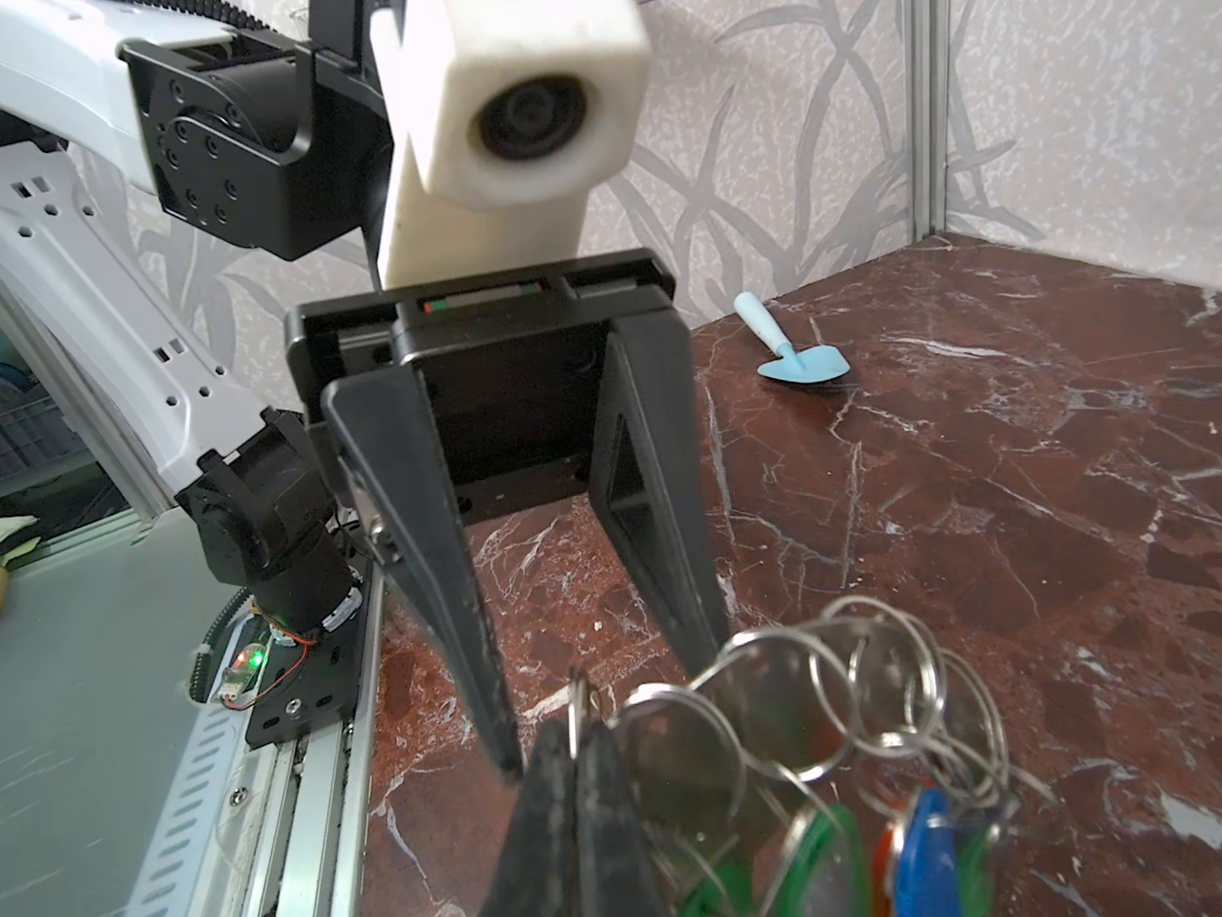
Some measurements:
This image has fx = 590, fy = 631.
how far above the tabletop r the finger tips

205 mm

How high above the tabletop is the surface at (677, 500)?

208 mm

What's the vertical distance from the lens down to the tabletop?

291 mm

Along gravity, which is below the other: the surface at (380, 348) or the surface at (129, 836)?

the surface at (129, 836)

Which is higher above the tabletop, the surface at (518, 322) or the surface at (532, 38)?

the surface at (532, 38)

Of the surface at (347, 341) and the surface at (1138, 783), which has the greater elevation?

the surface at (347, 341)

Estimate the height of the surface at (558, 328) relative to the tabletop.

240 mm

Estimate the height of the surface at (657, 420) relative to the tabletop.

219 mm

